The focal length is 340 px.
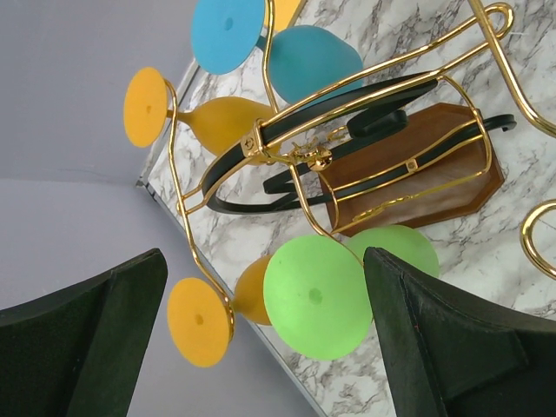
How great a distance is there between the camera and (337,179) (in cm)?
47.7

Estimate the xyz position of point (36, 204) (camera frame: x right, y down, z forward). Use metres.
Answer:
(-0.409, -0.014, 0.564)

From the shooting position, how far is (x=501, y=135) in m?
0.383

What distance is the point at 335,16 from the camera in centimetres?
49.0

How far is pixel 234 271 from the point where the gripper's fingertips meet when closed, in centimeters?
46.5

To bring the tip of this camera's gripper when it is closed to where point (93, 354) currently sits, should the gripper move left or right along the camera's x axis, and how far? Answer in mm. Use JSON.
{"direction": "left", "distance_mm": 43}

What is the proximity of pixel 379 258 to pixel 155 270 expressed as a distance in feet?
0.289

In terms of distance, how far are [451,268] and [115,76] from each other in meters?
0.601

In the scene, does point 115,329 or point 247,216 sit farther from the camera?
point 247,216

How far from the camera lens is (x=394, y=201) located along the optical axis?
1.398ft

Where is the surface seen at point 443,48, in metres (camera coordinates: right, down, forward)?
(0.199, -0.202, 0.414)

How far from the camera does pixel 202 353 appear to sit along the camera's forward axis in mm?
282

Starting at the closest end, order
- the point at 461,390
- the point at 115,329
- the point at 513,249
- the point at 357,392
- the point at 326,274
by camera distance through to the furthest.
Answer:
the point at 461,390 < the point at 115,329 < the point at 326,274 < the point at 513,249 < the point at 357,392

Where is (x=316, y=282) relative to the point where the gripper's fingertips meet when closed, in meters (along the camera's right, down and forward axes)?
(0.029, 0.024, 0.058)

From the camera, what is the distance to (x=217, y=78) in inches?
24.26

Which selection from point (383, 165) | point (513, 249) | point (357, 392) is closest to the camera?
point (513, 249)

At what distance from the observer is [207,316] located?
0.922ft

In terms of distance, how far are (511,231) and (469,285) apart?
77 millimetres

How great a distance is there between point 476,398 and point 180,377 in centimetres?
47.7

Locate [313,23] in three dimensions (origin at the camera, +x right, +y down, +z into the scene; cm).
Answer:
(4.8, -28.6, 51.1)

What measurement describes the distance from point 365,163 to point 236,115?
0.183 meters

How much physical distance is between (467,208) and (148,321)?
380 mm

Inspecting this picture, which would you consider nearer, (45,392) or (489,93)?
(45,392)

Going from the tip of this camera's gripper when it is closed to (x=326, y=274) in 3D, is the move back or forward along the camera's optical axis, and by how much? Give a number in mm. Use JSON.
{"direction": "forward", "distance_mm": 54}

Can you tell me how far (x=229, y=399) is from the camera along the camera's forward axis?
48.5 centimetres

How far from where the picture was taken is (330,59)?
319mm

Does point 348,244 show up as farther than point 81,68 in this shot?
No
